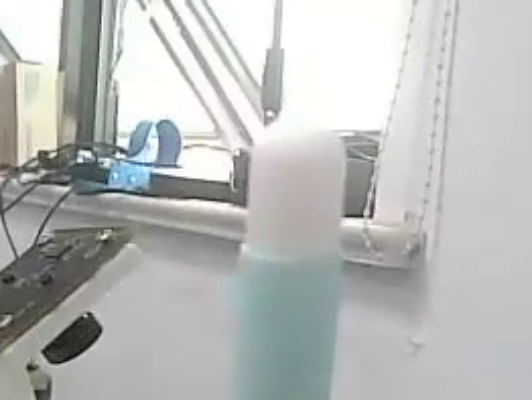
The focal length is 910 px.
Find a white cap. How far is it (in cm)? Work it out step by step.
Pixel: (299, 161)
Endpoints: (291, 255), (300, 126)
Apparent size = sqrt((300 - 291)**2 + (255 - 126)**2) = 129 px
Physical size ~ 1.5 cm
Distance = focal length * physical size / apparent size = 910 * 1.5 / 129 = 10.6 cm
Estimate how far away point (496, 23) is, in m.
0.71
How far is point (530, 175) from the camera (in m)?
0.69
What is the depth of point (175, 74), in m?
1.46
